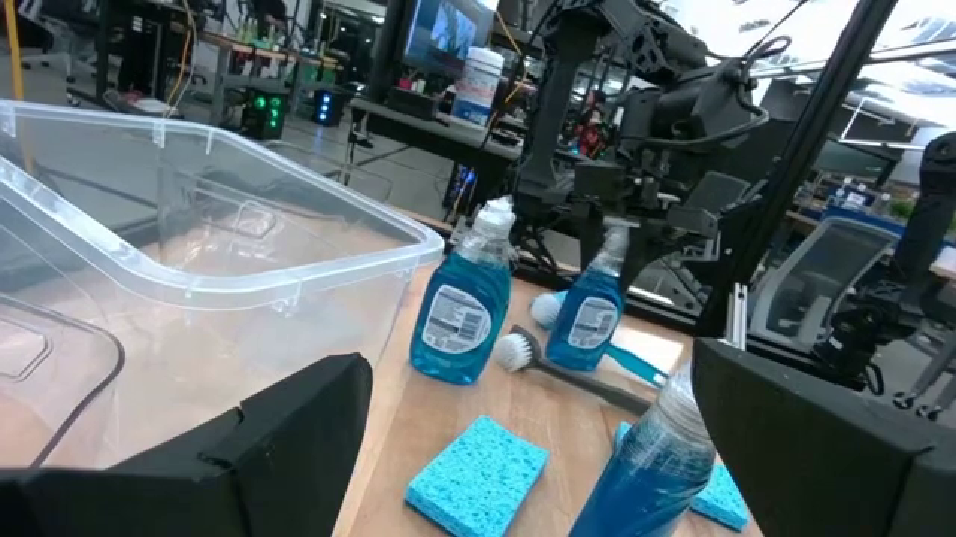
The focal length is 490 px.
Looking down the gripper's axis, the fingertips are behind the blue bottle at column 589, row 315 by 14.2in.
The left/right gap between the gripper fingers and the blue bottle at column 589, row 315 measures 3.9in right.
